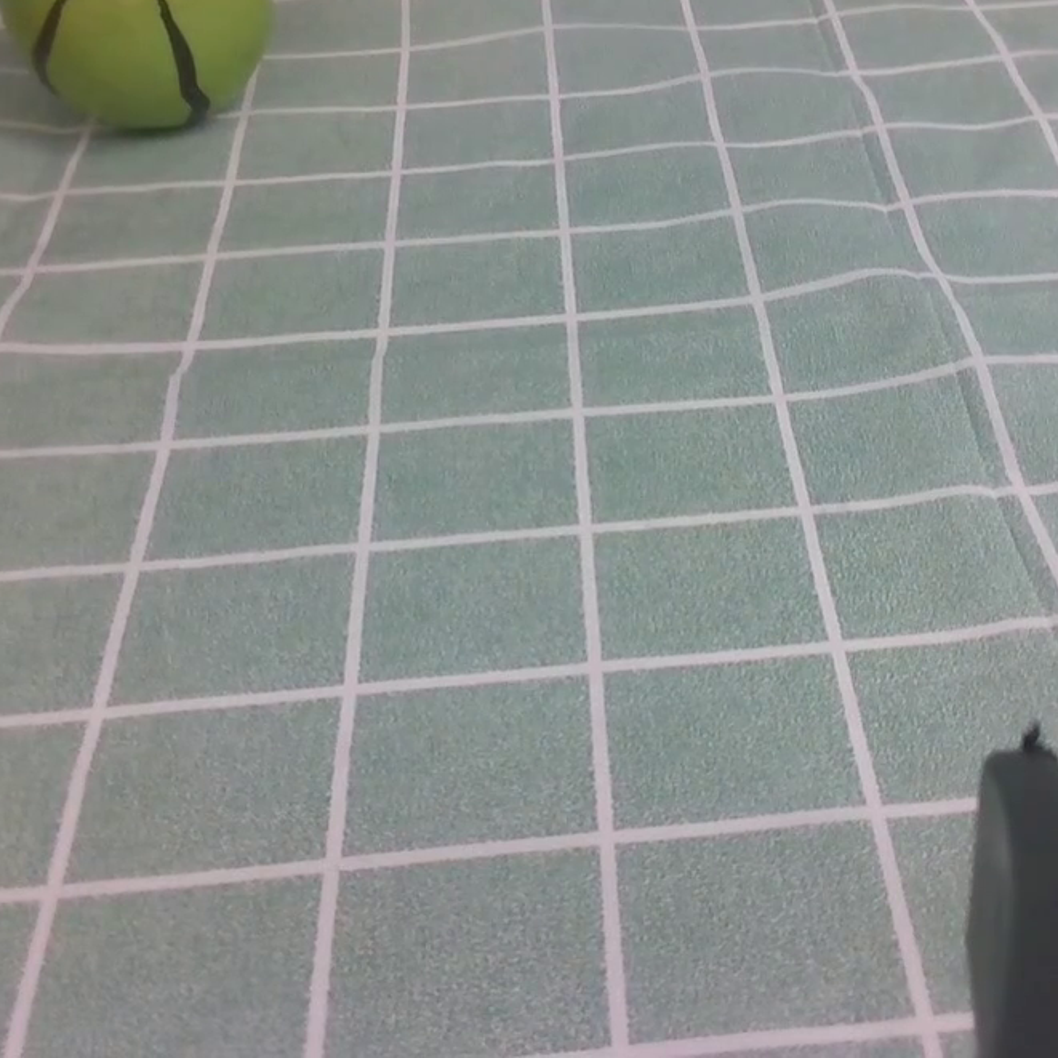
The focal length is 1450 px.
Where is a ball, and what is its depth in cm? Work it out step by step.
Pixel: (136, 8)
Edge pixels: (2, 19), (274, 19)
Apparent size = 274 − 2 = 272 px
Physical size ≈ 7.5 cm
Depth = focal length × physical size ÷ apparent size = 1450 × 7.5 ÷ 272 = 40.0 cm
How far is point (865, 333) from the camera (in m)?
0.36
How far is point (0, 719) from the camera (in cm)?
28.0
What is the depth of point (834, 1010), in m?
0.23
